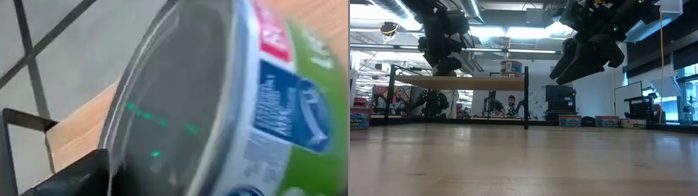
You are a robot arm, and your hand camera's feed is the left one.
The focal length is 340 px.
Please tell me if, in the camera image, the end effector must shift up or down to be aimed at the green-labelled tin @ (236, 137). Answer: Should be up.
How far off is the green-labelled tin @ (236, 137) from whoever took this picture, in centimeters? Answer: The camera is 6 centimeters from the green-labelled tin @ (236, 137).
